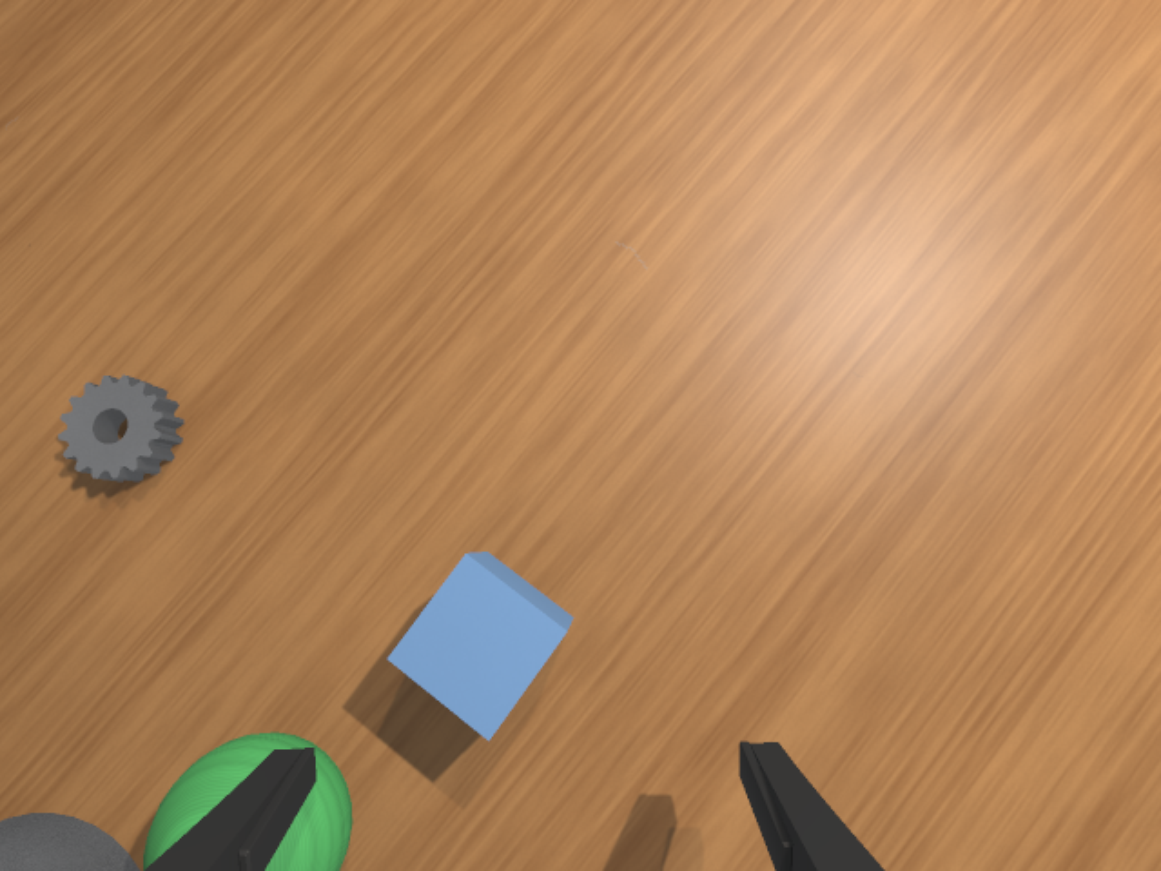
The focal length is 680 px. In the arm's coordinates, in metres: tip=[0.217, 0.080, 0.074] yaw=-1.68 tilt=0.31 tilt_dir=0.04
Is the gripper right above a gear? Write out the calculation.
Gear: pixel (106, 421)
Where the gripper would land: (544, 715)
Offset right in the image ≈ -0.122 m
Offset up in the image ≈ 0.080 m
Image right, in the arm's axes = (cos(yaw), sin(yaw)) = (cos(-1.68), sin(-1.68)) = (-0.109, -0.994)
Image up, in the arm's axes = (-sin(yaw), cos(yaw)) = (0.994, -0.109)
Move = offset right × image right + offset up × image up = -0.122 × (-0.109, -0.994) + 0.080 × (0.994, -0.109) = (0.093, 0.113) m
New position = tip + move = (0.217, 0.080) + (0.093, 0.113) = (0.310, 0.193) m
Length of the move = √(0.093² + 0.113²) = 0.146 m
Lined up (within 0.02 m)? 0.146 ≥ 0.02, so no
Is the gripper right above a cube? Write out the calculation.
Cube: pixel (481, 641)
Where the gripper would land: (544, 715)
Offset right in the image ≈ -0.012 m
Offset up in the image ≈ 0.024 m
Image right, in the arm's axes = (cos(yaw), sin(yaw)) = (cos(-1.68), sin(-1.68)) = (-0.109, -0.994)
Image up, in the arm's axes = (-sin(yaw), cos(yaw)) = (0.994, -0.109)
Move = offset right × image right + offset up × image up = -0.012 × (-0.109, -0.994) + 0.024 × (0.994, -0.109) = (0.025, 0.009) m
New position = tip + move = (0.217, 0.080) + (0.025, 0.009) = (0.242, 0.089) m
Length of the move = √(0.025² + 0.009²) = 0.027 m
Lined up (within 0.02 m)? 0.027 ≥ 0.02, so no
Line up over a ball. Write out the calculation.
Ball: pixel (227, 766)
Where the gripper would land: (544, 715)
Offset right in the image ≈ -0.066 m
Offset up in the image ≈ -0.002 m
Image right, in the arm's axes = (cos(yaw), sin(yaw)) = (cos(-1.68), sin(-1.68)) = (-0.109, -0.994)
Image up, in the arm's axes = (-sin(yaw), cos(yaw)) = (0.994, -0.109)
Move = offset right × image right + offset up × image up = -0.066 × (-0.109, -0.994) + (-0.002) × (0.994, -0.109) = (0.005, 0.066) m
New position = tip + move = (0.217, 0.080) + (0.005, 0.066) = (0.222, 0.146) m
Length of the move = √(0.005² + 0.066²) = 0.066 m
Lined up before the move (within 0.02 m)? 0.066 ≥ 0.02, so no
